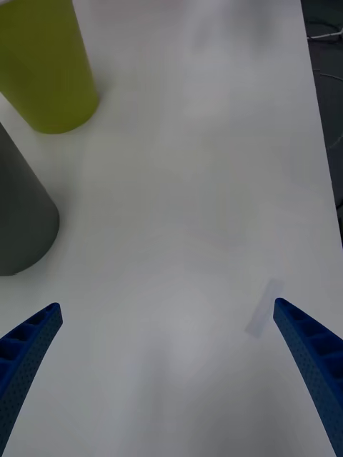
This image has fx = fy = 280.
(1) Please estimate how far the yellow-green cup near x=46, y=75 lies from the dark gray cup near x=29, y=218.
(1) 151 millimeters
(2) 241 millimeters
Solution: (2)
